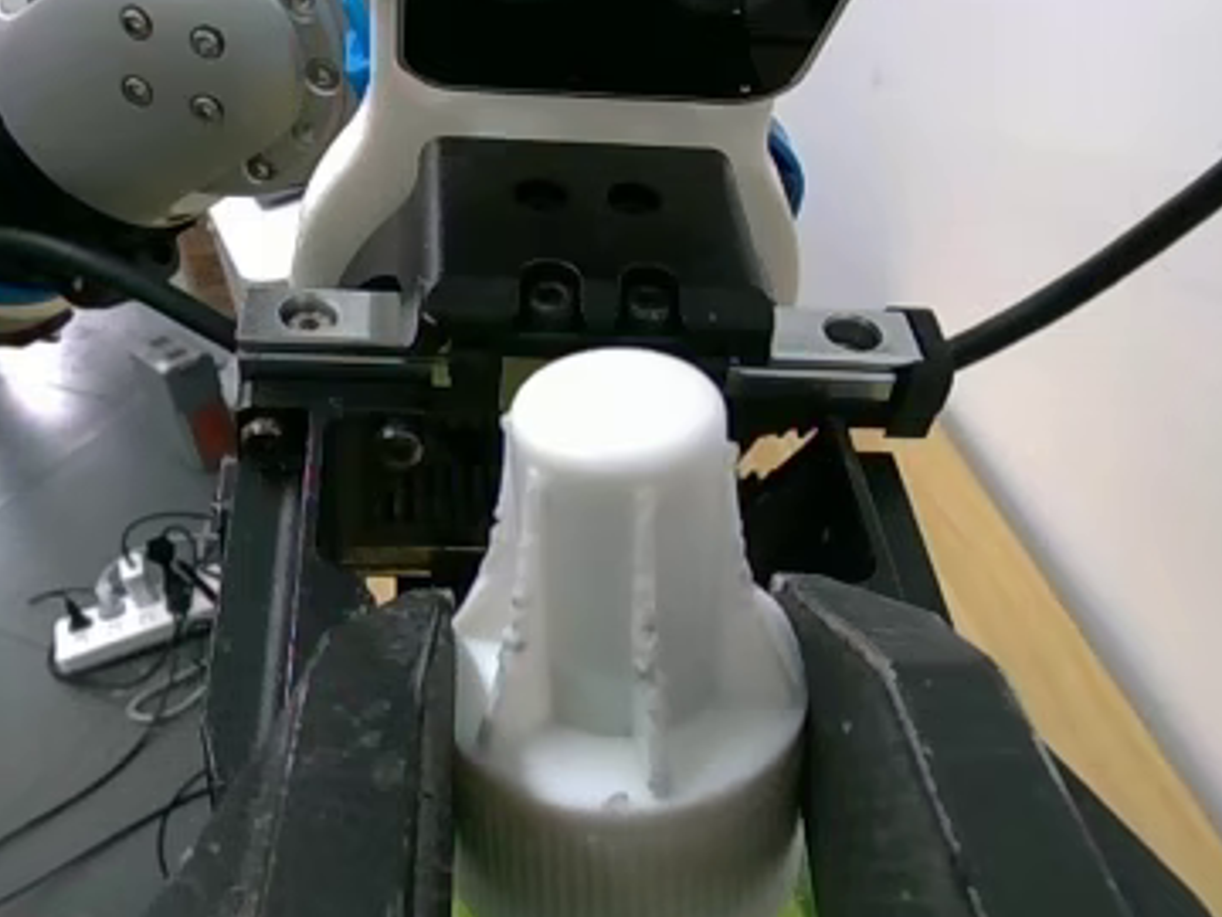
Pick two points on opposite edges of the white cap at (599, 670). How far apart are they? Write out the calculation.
True span ≈ 2.3 cm
Endpoints: (459, 670), (799, 670)
Span in pixels = 799 − 459 = 340 px
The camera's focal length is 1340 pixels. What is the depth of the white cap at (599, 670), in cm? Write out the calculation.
Distance = focal length × true span ÷ span in pixels = 1340 × 2.3 ÷ 340 = 9.1 cm
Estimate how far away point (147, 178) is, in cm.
23.9
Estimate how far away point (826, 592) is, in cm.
9.5
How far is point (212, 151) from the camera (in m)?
0.231
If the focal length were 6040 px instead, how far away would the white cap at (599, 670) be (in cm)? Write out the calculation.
Distance = focal length × true span ÷ span in pixels = 6040 × 2.3 ÷ 340 = 40.9 cm
